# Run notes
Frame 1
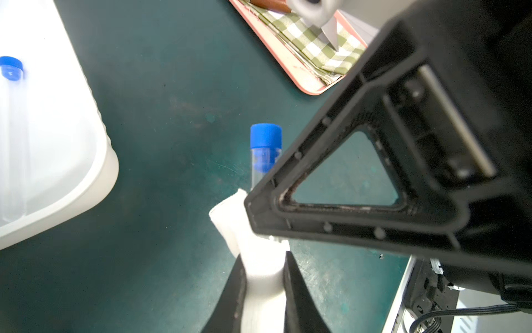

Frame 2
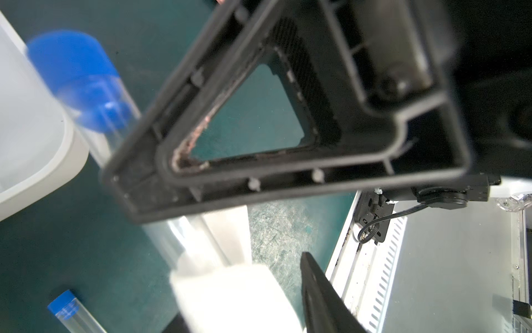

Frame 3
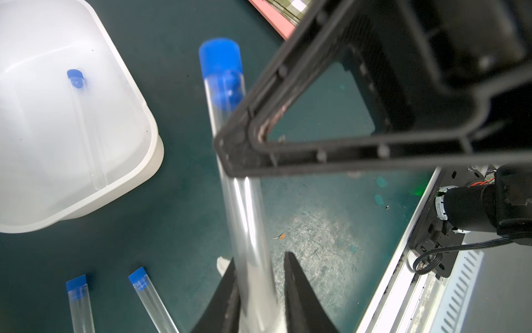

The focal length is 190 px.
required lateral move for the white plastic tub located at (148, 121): left
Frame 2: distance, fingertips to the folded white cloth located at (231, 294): 4 centimetres
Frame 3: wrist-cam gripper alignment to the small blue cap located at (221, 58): 1 centimetre left, 9 centimetres up
